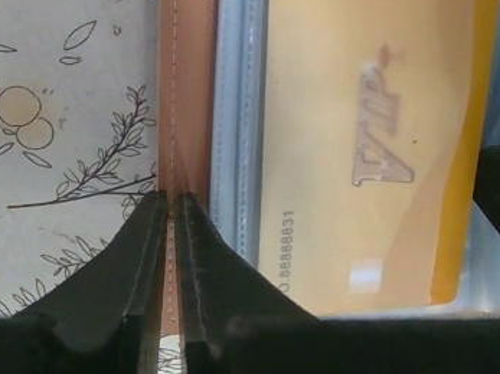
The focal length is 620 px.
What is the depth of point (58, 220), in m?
0.15
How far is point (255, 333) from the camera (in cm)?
3.3
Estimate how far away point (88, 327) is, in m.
0.07
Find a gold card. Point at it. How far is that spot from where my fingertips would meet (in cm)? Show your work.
Where the fingertips would meet: pixel (172, 205), depth ≈ 14.9 cm
Gold card: pixel (379, 28), depth ≈ 13.6 cm
Forward = object depth - fingertip depth = 13.6 - 14.9 = -1.3 cm
Right of the fingertips ≈ 4.6 cm
Down from the fingertips ≈ -4.1 cm
Straight-line distance = √(forward² + right² + down²) = √((-1.3)² + 4.6² + (-4.1)²) = 6.3 cm
